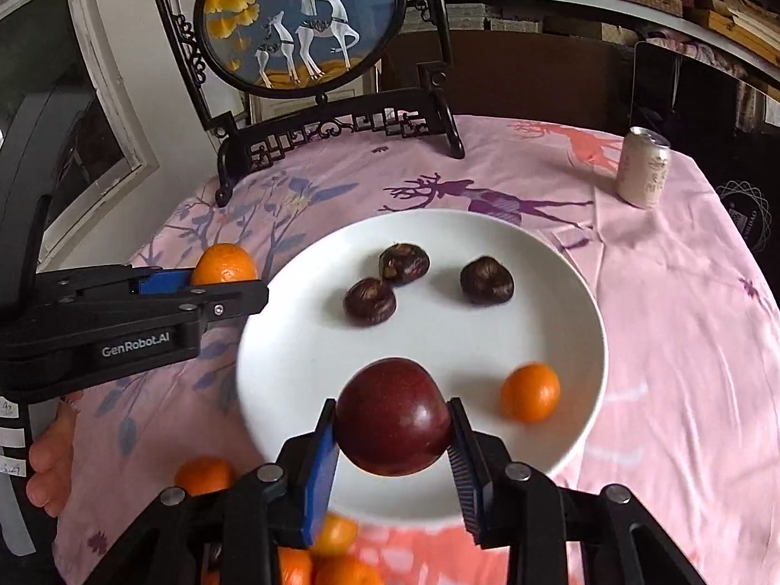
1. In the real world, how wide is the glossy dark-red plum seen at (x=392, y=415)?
1.4 in
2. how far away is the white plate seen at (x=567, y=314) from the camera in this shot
8.7 in
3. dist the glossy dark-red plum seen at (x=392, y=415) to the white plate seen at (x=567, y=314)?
7.0 in
